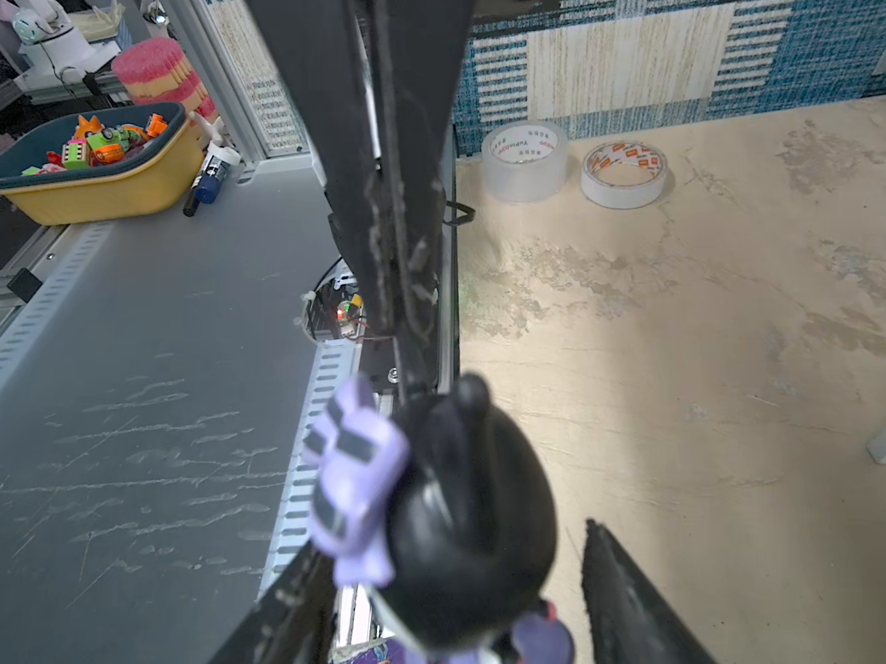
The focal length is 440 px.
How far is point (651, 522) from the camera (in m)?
0.285
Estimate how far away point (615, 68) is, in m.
0.587
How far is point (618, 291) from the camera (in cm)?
40.8
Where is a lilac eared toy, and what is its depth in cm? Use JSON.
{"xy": [435, 525], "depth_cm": 5.4}
